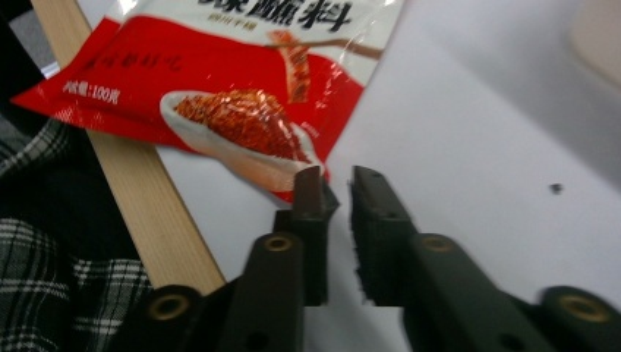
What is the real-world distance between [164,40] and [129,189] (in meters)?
0.078

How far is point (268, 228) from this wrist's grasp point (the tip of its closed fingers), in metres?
0.038

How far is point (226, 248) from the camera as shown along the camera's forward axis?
0.440ft

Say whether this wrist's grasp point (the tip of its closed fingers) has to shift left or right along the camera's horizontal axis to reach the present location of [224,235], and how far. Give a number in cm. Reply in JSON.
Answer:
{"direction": "left", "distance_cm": 4.5}

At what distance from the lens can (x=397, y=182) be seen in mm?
137

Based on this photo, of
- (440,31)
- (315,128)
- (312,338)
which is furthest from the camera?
(440,31)

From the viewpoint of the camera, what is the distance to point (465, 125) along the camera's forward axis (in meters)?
0.144

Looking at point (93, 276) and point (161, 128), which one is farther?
point (93, 276)

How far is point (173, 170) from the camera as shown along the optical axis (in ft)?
0.491

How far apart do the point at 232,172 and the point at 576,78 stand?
165 mm

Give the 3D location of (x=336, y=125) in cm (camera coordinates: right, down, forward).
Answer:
(1.2, -2.3, 14.6)

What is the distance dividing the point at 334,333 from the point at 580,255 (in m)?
0.097

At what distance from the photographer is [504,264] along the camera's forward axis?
0.395 ft

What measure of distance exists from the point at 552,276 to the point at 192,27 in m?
0.199

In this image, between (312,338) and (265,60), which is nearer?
(312,338)

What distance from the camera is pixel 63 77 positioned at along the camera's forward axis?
0.529 ft

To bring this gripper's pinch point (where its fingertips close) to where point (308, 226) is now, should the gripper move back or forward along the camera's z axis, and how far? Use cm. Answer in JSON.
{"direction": "back", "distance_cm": 3.7}

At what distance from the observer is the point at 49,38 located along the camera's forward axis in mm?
202

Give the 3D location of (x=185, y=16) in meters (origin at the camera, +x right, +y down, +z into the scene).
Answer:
(-0.069, -0.087, 0.174)

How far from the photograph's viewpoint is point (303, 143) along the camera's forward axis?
134 mm

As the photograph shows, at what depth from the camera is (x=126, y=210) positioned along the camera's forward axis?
0.493 feet

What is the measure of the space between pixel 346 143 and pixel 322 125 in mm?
14

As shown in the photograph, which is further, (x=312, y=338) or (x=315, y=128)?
(x=315, y=128)

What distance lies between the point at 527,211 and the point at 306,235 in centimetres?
10.2

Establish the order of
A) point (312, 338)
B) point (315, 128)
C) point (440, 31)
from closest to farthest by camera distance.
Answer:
point (312, 338) → point (315, 128) → point (440, 31)

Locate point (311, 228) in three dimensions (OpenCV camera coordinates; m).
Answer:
(0.000, 0.012, 0.076)

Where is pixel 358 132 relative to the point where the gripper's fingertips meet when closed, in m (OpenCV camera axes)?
(0.013, -0.026, 0.036)
